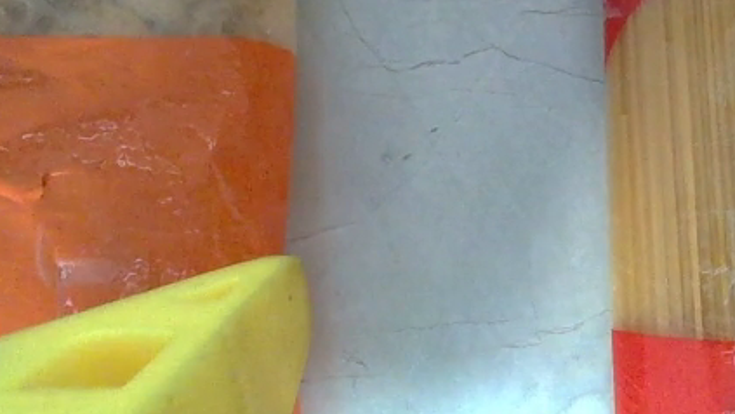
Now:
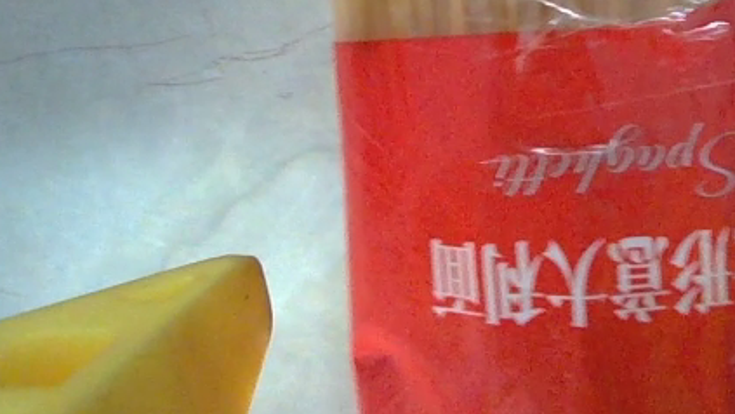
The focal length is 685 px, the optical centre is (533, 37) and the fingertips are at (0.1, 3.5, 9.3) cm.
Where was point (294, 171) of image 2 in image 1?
[579, 405]
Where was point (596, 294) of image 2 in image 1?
out of view
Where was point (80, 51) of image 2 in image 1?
[464, 323]
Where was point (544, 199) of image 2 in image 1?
out of view
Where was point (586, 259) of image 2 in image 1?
out of view
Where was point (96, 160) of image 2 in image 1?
[469, 391]
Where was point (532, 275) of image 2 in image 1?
out of view
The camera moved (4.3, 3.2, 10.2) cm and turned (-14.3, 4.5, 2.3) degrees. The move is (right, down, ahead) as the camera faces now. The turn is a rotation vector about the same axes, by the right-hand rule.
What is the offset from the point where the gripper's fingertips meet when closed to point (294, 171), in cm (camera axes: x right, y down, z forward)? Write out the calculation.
Match in image 1: (579, 405)
Lens distortion: small
Corrected for the turn = (579, 405) rotated by (14.3, -4.5, -2.3) degrees = (533, 206)
Shift in x = 533 - 294 = 239 px
Pixels from centre = 533 - 533 = 0 px
Depth = (focal length * move right - pixels from centre * move ahead) / shift = (685 * 4.3 - 0 * 10.2) / 239 = (2945.5 - 0) / 239 = 2945.5 / 239 = 12.3 cm
Right of the camera = (x - centre x) * depth / focal length = (294 - 533) * 12.3 / 685 = -4.3 cm
Down from the camera = (y - centre y) * depth / focal length = (171 - 37) * 12.3 / 685 = 2.4 cm
From the fingertips = (right, down, depth) - fingertips = (-4.3, 2.4, 12.3) - (0.1, 3.5, 9.3) = (-4.4, -1.1, 3.0) cm
Is that point where the fingertips would close? no
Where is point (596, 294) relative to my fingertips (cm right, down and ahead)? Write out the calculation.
Match in image 1: out of view, so can't triangulate
Depth by eye ≈ 9.3 cm
Right of the camera = (x - centre x) * depth / focal length = (596 - 533) * 9.3 / 685 = 0.9 cm
Down from the camera = (y - centre y) * depth / focal length = (294 - 37) * 9.3 / 685 = 3.5 cm
From the fingertips = (right, down, depth) - fingertips = (0.9, 3.5, 9.3) - (0.1, 3.5, 9.3) = (0.8, 0.0, 0.0) cm
Is that point where the fingertips would close? yes
